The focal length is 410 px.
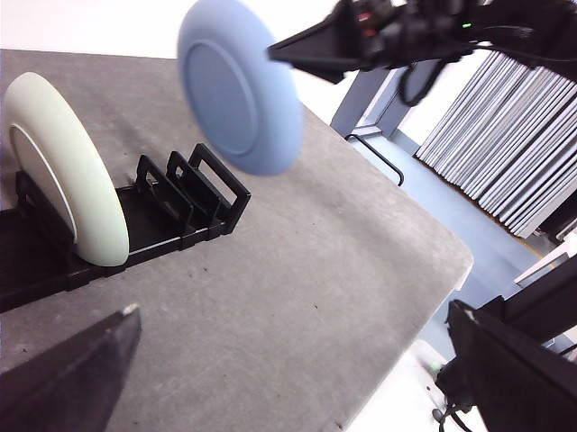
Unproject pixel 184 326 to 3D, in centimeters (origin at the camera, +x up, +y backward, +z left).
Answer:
(-12.5, -46.3, 12.6)

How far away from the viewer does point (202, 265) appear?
0.544 meters

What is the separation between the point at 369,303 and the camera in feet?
2.130

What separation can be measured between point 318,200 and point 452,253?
33.2cm

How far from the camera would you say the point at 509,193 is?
3.384 metres

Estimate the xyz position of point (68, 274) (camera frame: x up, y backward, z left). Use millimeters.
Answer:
(-59, -420, 232)

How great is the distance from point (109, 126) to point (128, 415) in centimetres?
46.7

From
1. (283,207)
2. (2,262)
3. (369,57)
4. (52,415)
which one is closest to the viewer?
(52,415)

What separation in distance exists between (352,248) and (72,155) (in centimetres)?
51.2

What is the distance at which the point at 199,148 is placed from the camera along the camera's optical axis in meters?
0.606

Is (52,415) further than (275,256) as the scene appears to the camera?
No

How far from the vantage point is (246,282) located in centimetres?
55.8

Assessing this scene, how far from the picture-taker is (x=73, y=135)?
0.319 meters

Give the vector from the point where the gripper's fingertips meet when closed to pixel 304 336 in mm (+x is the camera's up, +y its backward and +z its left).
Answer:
(-128, -414, -10)

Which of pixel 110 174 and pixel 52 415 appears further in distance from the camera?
pixel 110 174

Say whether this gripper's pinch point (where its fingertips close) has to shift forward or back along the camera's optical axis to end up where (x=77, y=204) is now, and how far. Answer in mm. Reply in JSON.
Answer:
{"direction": "forward", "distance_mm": 218}

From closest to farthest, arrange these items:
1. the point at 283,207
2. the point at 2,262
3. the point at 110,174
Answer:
the point at 2,262
the point at 110,174
the point at 283,207

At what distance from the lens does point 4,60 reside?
2.168 ft

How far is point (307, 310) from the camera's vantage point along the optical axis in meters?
0.574

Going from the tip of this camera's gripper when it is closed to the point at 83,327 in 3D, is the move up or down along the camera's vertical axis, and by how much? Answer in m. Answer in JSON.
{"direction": "down", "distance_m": 0.081}

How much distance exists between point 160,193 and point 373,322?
0.365m

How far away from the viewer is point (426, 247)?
34.21 inches

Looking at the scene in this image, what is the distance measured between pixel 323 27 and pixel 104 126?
1.461 ft

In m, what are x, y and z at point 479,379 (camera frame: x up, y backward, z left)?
(-0.041, -0.104, -0.046)

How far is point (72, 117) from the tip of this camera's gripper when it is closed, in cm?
28.5

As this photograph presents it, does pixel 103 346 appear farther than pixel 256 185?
No
